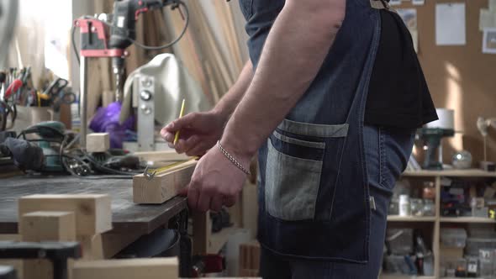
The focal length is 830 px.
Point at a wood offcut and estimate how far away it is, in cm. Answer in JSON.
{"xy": [76, 203], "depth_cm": 142.7}
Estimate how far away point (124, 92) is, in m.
3.223
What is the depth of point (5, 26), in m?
1.280
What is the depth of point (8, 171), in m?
2.281
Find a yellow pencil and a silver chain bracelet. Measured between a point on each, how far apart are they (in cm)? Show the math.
Yellow pencil: at (180, 116), depth ≈ 219.8 cm
Silver chain bracelet: at (232, 159), depth ≈ 174.3 cm
Gap in the image plane ≈ 18.0 cm
Depth gap = 219.8 - 174.3 = 45.5 cm
Total distance = √(gap in the image plane² + depth gap²) = √(18.0² + 45.5²) = 48.9 cm
